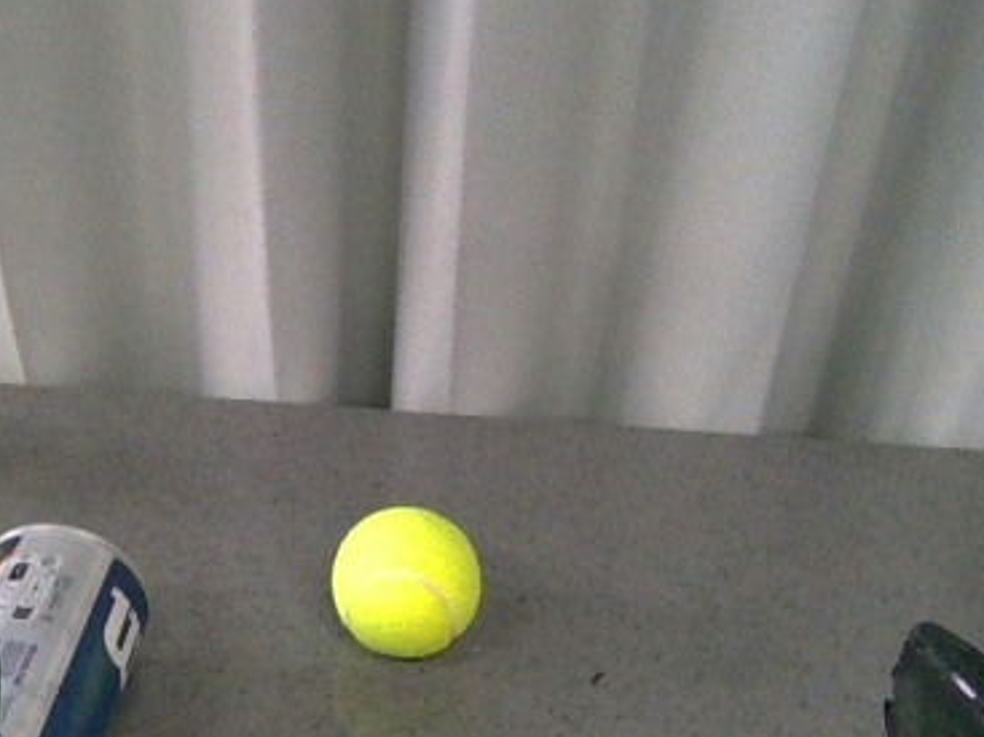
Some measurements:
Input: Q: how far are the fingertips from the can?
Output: That's about 33.5 cm.
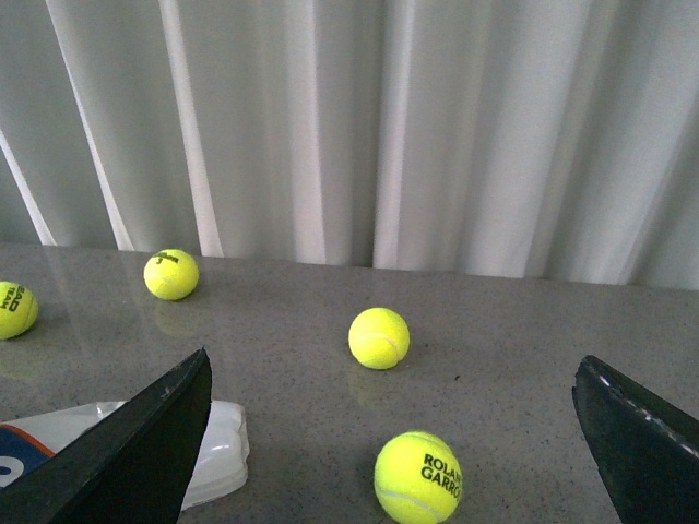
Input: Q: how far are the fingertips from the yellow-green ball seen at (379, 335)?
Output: That's about 35.6 cm.
